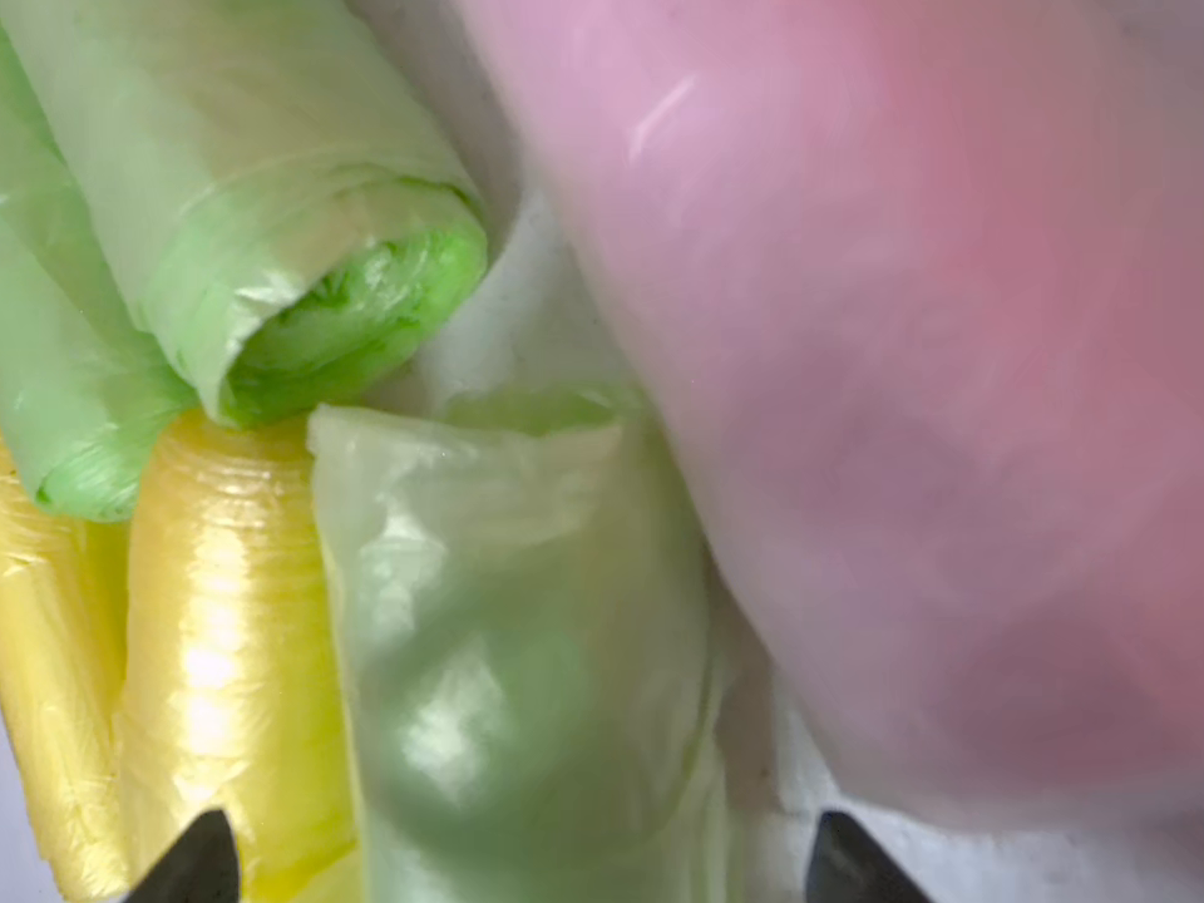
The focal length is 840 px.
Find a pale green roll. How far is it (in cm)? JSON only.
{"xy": [506, 527], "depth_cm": 9.2}
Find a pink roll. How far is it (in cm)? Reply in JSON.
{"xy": [1075, 396], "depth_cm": 6.3}
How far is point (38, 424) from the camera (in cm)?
16.2
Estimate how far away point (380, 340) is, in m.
0.15
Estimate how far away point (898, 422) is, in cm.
6.8
